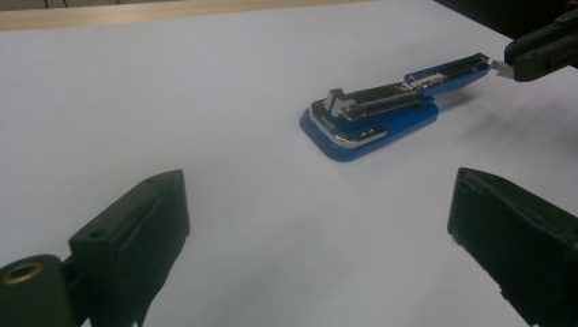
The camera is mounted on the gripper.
Q1. Measured from the camera, is pixel 436,190 farther than pixel 86,41?
A1. No

Q2. How far is pixel 436,113 beyond pixel 364,188 as seen from the camera in inches? Digits only.
A2. 2.6

Q3. camera to pixel 220,206 distance pls
Give it in inches. Digits only.
A3. 7.1

Q4. Could you work out the distance between pixel 86,41 and pixel 250,233 in inches? Digits only.
A4. 10.0

Q5. depth of pixel 23,75 relative to pixel 250,233, how much more
Give it in inches. Digits only.
A5. 2.3

